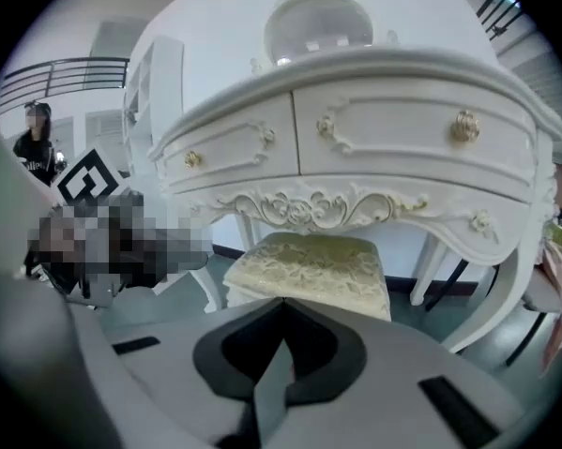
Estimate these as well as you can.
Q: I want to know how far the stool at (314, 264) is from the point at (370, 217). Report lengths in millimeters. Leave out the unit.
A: 164
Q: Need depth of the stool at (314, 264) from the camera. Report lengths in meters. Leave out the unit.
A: 0.292
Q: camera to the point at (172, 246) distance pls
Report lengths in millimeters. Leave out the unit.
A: 131
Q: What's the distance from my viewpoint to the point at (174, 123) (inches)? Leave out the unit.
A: 7.7
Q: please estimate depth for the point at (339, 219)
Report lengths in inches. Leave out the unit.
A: 7.4
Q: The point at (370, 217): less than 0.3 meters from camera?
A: yes
